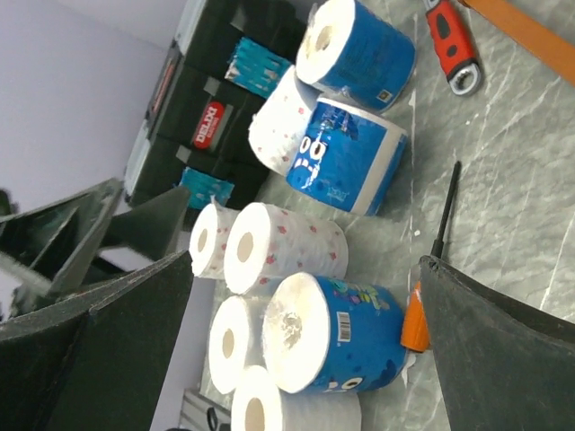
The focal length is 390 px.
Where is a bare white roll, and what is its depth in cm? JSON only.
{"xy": [267, 410], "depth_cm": 37.4}
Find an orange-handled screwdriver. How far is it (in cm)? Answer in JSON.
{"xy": [415, 336], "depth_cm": 35.1}
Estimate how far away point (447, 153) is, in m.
0.40
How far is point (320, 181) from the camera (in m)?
0.40
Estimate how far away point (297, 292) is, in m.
0.38
